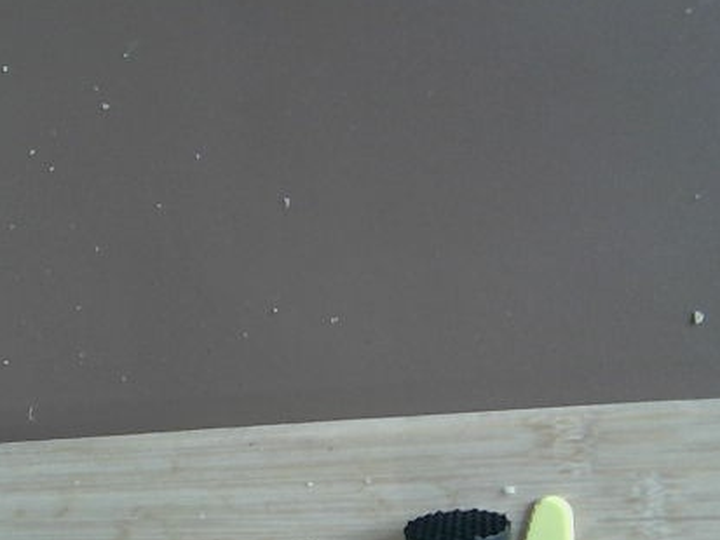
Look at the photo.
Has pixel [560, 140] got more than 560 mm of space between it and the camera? No.
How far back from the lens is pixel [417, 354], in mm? 286 mm.
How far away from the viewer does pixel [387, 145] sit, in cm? 29.0 cm.
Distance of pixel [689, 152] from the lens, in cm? 27.0 cm.
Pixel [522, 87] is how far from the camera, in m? 0.281 m.
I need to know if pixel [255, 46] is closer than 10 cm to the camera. No.
